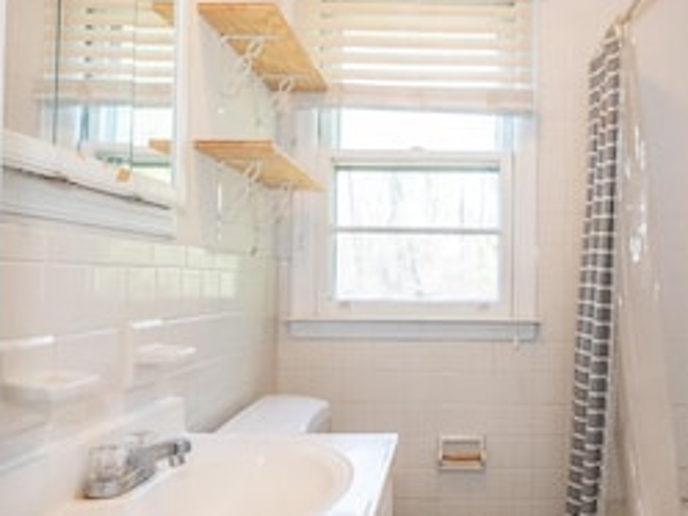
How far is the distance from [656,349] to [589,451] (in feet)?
1.20

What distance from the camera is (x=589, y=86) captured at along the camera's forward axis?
184cm

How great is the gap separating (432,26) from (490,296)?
37.7 inches

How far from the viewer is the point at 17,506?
34.3 inches

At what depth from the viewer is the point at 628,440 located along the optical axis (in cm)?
150

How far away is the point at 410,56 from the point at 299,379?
1.17 m

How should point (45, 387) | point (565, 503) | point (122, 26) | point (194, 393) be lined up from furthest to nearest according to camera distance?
point (565, 503) → point (194, 393) → point (122, 26) → point (45, 387)

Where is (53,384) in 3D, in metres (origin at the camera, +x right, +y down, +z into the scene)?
(-0.38, 0.18, 0.90)

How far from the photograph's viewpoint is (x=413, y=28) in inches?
78.7

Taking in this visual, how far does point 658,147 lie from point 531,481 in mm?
1252

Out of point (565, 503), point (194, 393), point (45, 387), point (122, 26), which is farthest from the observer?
point (565, 503)

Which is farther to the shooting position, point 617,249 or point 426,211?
point 426,211

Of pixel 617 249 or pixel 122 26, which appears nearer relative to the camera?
pixel 122 26

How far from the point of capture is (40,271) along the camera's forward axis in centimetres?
95

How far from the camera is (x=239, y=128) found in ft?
5.56

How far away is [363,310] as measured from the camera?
198 centimetres

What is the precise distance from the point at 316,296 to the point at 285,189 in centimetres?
37

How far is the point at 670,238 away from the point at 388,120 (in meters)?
1.08

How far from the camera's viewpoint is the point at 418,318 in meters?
1.94

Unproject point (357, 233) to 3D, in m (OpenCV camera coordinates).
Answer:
(0.09, -0.08, 2.03)

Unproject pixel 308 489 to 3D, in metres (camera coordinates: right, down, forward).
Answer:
(-0.04, 0.44, 1.09)

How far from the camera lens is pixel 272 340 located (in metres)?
2.01
